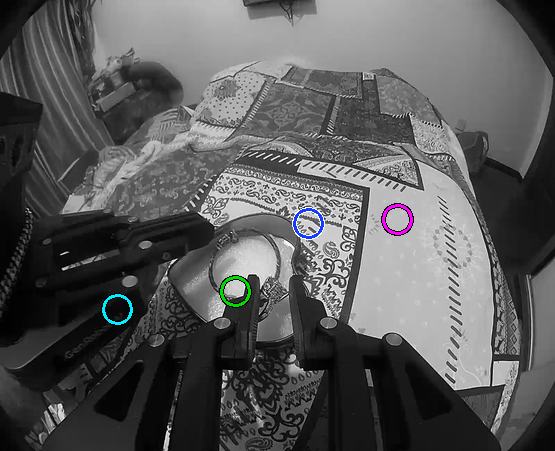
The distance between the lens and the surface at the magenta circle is 192 millimetres.
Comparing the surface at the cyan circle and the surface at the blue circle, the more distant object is the surface at the blue circle.
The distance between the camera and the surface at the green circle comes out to 141 millimetres.
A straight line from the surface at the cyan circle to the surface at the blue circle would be 171 millimetres long.
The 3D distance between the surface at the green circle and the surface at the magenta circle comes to 170 millimetres.
